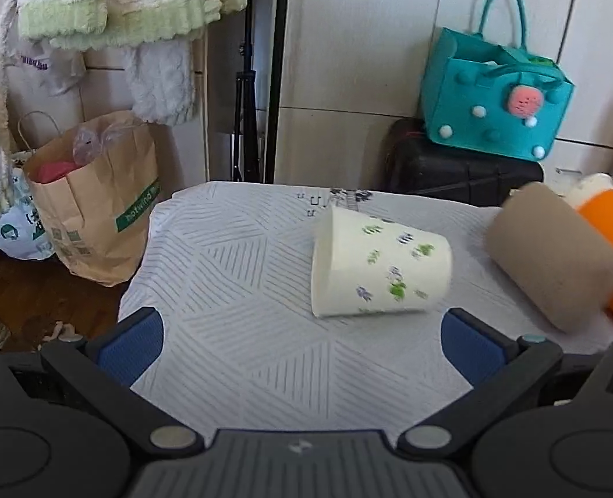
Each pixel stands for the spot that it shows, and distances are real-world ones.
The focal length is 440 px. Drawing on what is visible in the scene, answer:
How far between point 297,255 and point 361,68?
0.71 metres

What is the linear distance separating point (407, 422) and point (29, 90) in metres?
1.26

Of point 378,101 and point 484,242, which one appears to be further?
point 378,101

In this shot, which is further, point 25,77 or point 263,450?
point 25,77

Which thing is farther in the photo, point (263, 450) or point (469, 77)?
point (469, 77)

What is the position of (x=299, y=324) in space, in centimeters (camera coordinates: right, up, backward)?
(-0.4, -4.9, -28.0)

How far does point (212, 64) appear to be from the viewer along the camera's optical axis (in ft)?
3.44

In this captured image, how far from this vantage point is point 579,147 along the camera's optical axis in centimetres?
105.7

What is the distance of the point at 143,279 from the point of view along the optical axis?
28.5 centimetres

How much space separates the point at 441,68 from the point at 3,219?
1.03m

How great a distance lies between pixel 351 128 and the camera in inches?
39.35

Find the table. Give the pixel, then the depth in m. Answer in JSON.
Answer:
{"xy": [233, 270], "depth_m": 0.308}

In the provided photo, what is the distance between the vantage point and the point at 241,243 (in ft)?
1.08

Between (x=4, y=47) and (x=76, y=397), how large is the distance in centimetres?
77.6

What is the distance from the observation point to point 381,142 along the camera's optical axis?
102.6cm

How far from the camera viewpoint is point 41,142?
1119mm

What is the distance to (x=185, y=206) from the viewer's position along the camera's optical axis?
34.8cm

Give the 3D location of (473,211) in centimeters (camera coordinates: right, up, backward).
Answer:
(16.0, 3.4, -39.3)
